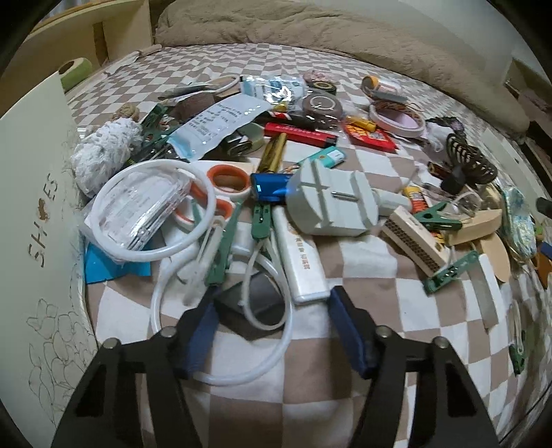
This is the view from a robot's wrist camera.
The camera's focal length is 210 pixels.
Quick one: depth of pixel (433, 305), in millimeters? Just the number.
117
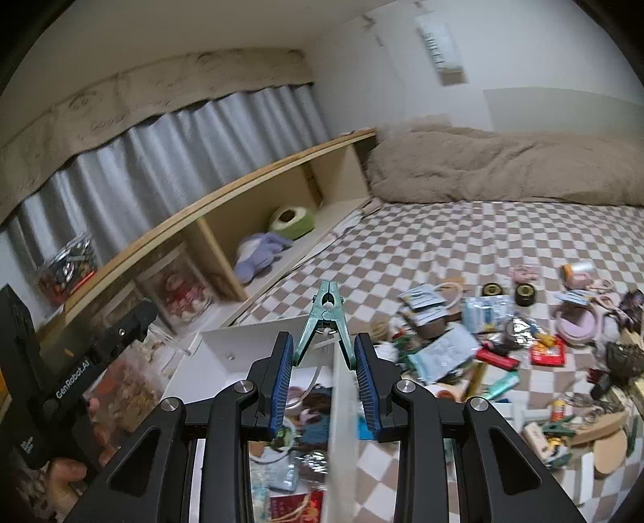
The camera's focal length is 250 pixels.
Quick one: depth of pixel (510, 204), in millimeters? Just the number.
636
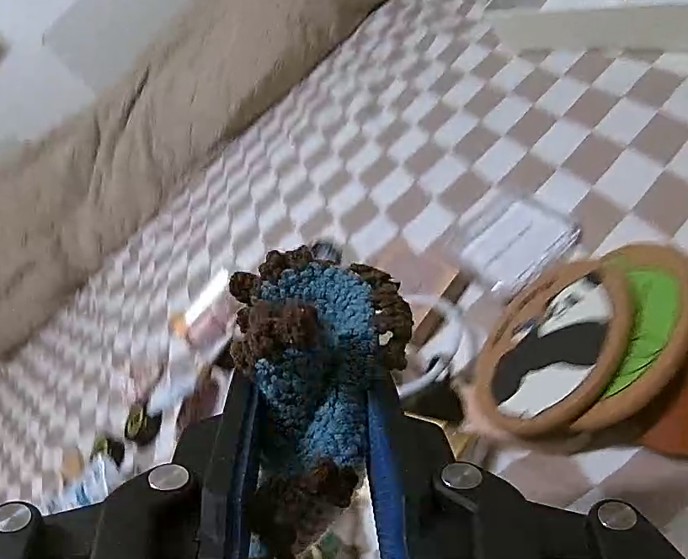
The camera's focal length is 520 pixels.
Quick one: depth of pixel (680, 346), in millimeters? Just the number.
175
